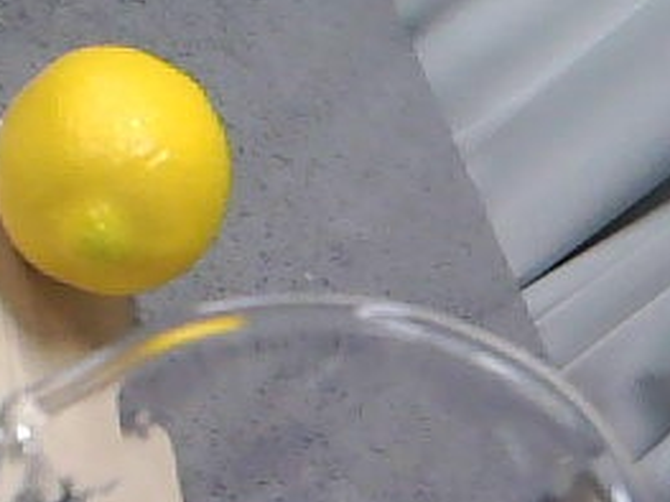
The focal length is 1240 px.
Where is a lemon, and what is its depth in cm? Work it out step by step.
Location: (113, 146)
Edges: (76, 287), (146, 55)
Size in pixels = sqrt((146 - 76)**2 + (287 - 55)**2) = 242 px
Real size ~ 6.8 cm
Distance = focal length * real size / size in pixels = 1240 * 6.8 / 242 = 34.8 cm
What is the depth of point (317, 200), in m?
0.558
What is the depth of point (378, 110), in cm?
66.9
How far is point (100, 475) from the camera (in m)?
0.111
